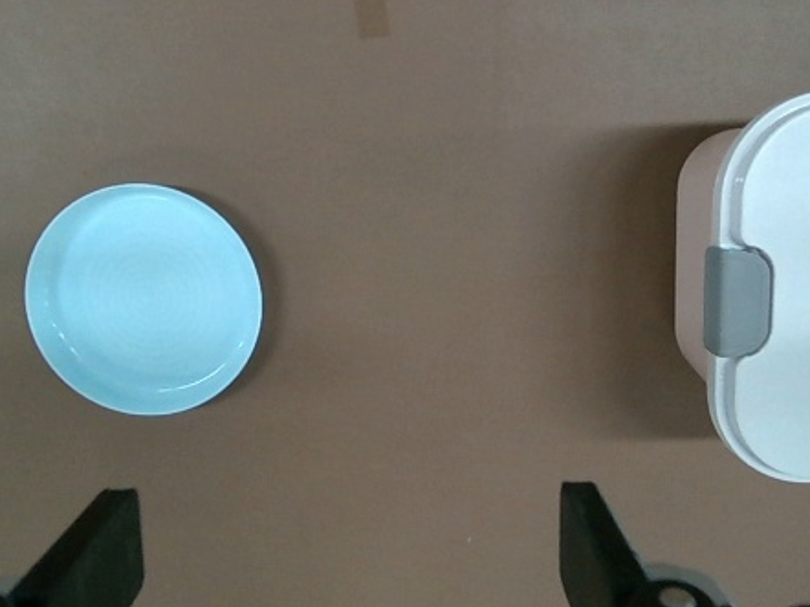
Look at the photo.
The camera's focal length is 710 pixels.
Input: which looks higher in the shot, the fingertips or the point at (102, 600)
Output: The fingertips
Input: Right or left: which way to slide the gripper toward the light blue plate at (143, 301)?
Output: left
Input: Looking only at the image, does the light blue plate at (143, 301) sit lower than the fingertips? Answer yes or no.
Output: No
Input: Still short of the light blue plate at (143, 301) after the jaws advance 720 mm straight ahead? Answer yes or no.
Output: No
